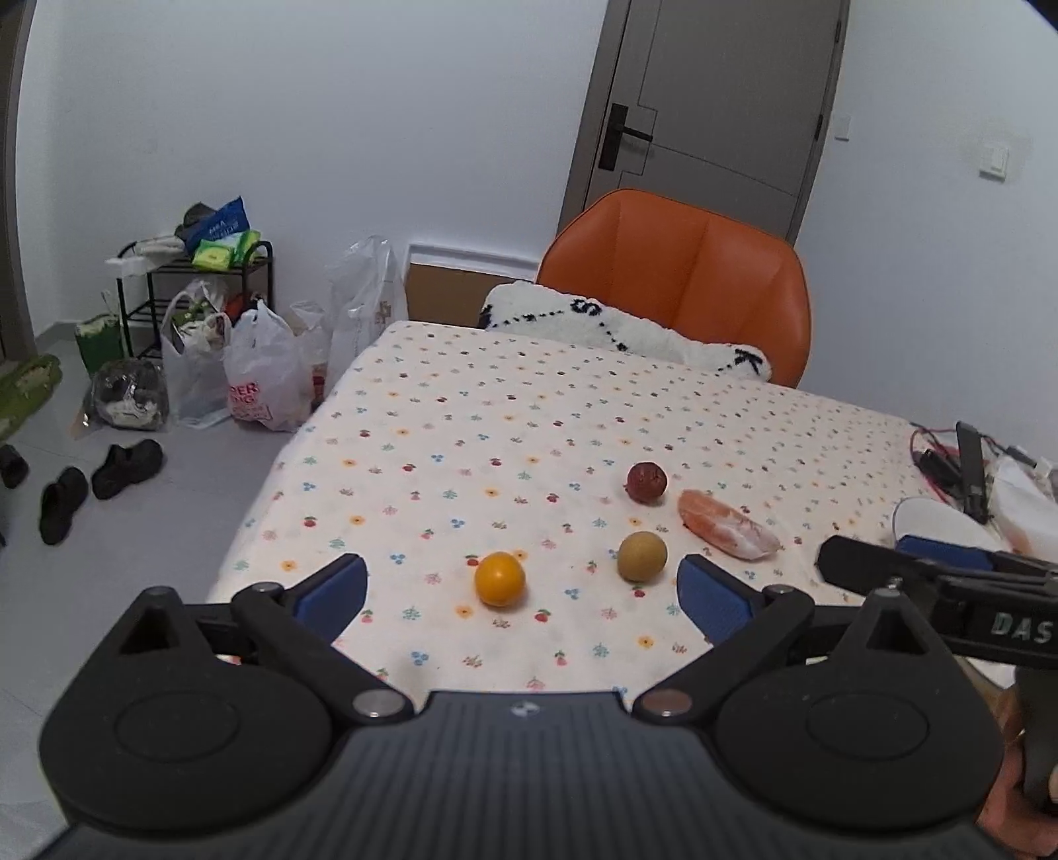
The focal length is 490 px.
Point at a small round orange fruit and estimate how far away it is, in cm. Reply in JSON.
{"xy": [497, 574], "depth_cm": 22.0}
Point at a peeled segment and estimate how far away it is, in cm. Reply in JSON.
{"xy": [714, 520], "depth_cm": 28.3}
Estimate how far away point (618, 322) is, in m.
0.76
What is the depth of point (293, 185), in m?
1.42
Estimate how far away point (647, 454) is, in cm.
36.1
